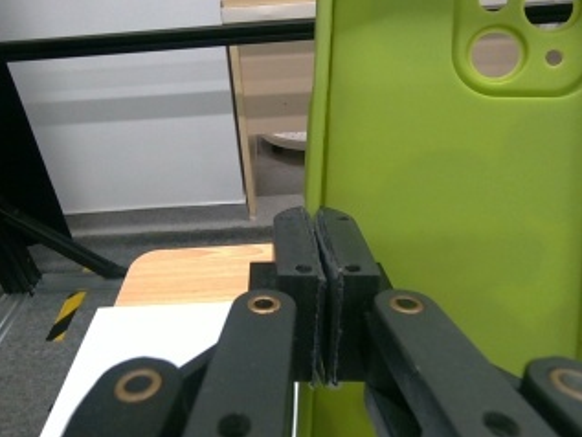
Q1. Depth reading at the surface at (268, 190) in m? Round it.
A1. Estimated at 1.68 metres.

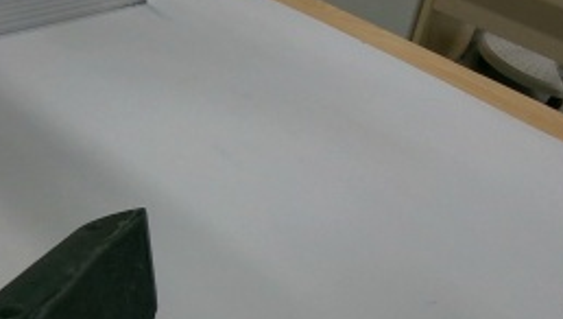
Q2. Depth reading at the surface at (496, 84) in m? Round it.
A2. Estimated at 0.47 metres.

